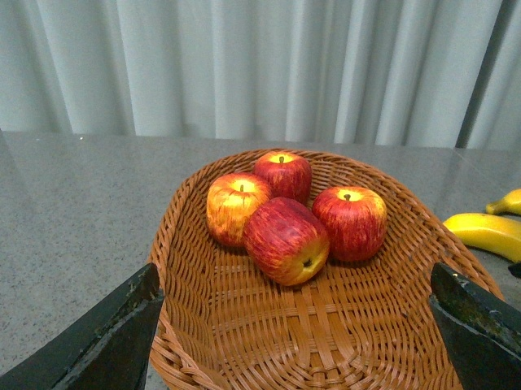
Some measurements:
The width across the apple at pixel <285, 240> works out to 7.4 cm.
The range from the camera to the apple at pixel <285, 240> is 25.4 cm.
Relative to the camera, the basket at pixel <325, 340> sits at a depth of 23.9 cm.
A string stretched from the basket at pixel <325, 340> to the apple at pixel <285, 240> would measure 8.0 cm.
